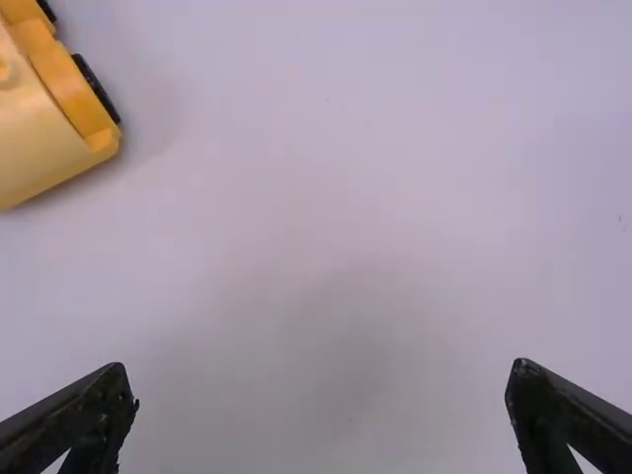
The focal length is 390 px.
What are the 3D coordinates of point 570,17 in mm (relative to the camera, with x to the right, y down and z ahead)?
(139, -123, 211)

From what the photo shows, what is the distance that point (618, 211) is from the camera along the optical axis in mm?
198

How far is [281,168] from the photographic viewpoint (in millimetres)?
167

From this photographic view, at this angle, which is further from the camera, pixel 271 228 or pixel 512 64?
pixel 512 64

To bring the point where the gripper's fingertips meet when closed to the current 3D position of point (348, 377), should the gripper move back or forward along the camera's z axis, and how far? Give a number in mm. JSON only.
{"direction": "forward", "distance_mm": 65}

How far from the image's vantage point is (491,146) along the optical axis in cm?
18.9

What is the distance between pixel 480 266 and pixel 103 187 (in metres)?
0.165

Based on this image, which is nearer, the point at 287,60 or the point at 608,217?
the point at 287,60

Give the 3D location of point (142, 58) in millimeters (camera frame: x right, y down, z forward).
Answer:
(-74, -77, 162)

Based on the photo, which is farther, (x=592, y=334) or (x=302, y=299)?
(x=592, y=334)

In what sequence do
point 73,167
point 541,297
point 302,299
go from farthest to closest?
1. point 541,297
2. point 302,299
3. point 73,167

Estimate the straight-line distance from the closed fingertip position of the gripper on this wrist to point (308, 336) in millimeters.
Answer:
64

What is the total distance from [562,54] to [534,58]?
18 millimetres

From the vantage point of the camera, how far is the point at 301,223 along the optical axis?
0.165 m

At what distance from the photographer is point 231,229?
0.522 ft

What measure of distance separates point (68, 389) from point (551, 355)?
0.190 metres

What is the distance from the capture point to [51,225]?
14.6 cm

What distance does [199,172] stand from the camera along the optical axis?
16.0 cm

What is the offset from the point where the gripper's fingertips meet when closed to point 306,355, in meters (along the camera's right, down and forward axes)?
(-0.005, 0.011, 0.063)

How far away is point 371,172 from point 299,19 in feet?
0.261

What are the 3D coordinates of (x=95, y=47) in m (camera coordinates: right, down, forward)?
(-0.092, -0.080, 0.159)

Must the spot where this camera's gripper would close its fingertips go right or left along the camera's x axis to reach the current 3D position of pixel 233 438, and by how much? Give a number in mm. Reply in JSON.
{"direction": "left", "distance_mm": 33}

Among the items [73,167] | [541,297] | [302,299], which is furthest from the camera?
[541,297]

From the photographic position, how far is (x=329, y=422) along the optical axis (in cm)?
15.6

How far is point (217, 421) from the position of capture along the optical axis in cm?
14.8

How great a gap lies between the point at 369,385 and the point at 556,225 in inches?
4.77

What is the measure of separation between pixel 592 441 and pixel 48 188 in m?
0.168
